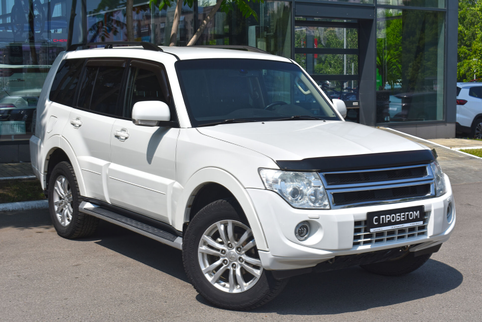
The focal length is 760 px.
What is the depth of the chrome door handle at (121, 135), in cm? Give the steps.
Edges: (114, 135), (127, 130)
True size ~ 11.1 cm
Size in pixels = sqrt((127 - 114)**2 + (135 - 130)**2) = 14 px
Distance from the camera = focal length * true size / size in pixels = 760 * 11.1 / 14 = 602.6 cm
